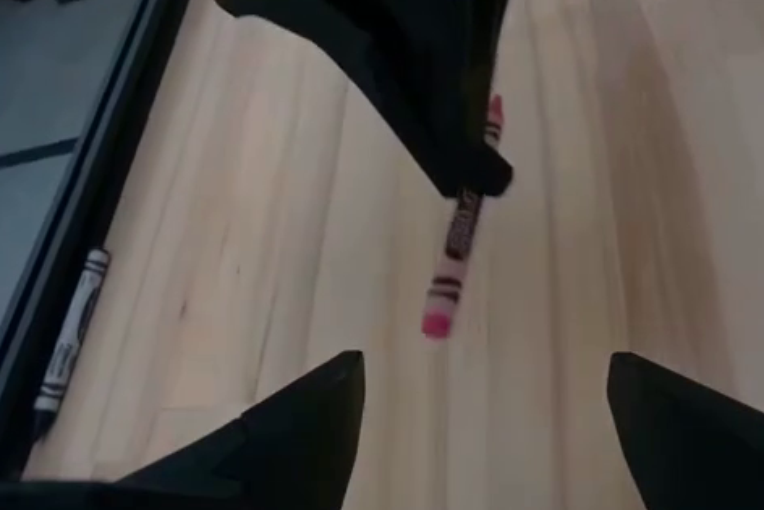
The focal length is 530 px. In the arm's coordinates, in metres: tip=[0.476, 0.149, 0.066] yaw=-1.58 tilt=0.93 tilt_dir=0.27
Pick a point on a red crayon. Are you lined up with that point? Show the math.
Red crayon: pixel (449, 280)
Going straight down, the gripper lands at: (553, 441)
Error right in the image ≈ -0.015 m
Error up in the image ≈ 0.033 m
Image right, in the arm's axes = (cos(yaw), sin(yaw)) = (cos(-1.58), sin(-1.58)) = (-0.009, -1.000)
Image up, in the arm's axes = (-sin(yaw), cos(yaw)) = (1.000, -0.009)
Move = error right · image right + error up · image up = -0.015 · (-0.009, -1.000) + 0.033 · (1.000, -0.009) = (0.033, 0.015) m
Goal = tip + move = (0.476, 0.149) + (0.033, 0.015) = (0.509, 0.164) m
Length of the move = √(0.033² + 0.015²) = 0.036 m
Lined up (within 0.02 m)? 0.036 ≥ 0.02, so no
